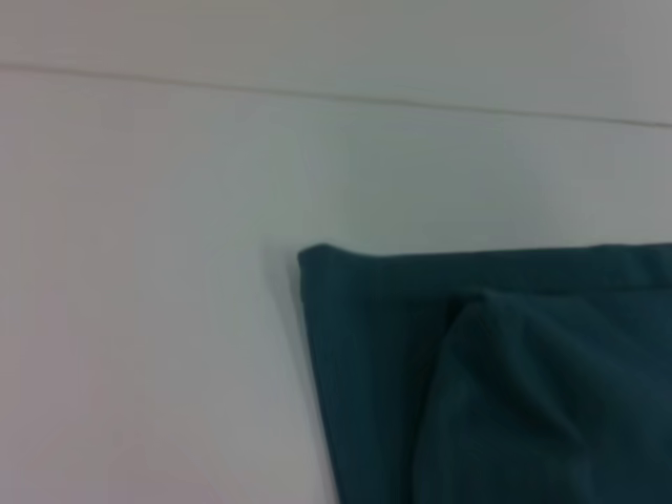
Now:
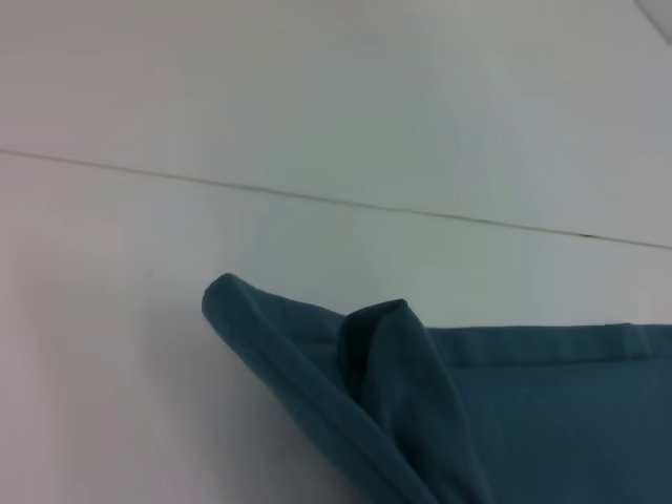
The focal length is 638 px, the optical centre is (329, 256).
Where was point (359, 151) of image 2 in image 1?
[522, 51]
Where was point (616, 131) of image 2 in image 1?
out of view
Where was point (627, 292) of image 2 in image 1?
out of view
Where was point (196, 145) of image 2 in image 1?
[345, 55]
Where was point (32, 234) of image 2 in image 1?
[190, 156]
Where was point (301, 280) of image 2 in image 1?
[470, 196]
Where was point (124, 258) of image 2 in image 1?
[282, 178]
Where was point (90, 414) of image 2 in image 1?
[264, 338]
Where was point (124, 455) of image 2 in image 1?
[302, 380]
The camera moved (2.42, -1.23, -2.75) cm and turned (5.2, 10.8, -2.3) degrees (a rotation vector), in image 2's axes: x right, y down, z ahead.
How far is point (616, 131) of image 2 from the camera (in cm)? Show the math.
Match in image 1: out of view, so can't triangulate
Estimated depth ≈ 68.0 cm
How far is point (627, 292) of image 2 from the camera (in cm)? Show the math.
Match in image 1: out of view, so can't triangulate
Estimated depth ≈ 49.2 cm
